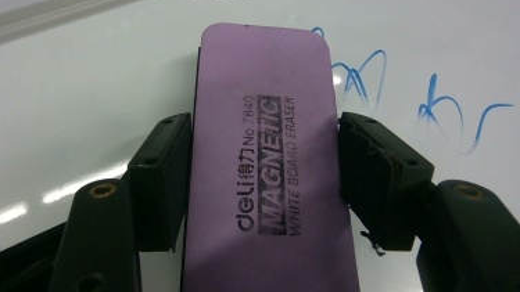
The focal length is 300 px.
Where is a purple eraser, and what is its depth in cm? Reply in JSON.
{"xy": [271, 241], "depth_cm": 7.8}
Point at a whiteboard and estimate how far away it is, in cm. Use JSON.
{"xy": [58, 97], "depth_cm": 13.3}
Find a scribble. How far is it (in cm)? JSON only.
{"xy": [426, 108], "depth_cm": 14.3}
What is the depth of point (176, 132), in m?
0.083
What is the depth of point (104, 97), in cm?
13.5
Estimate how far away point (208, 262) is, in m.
0.074
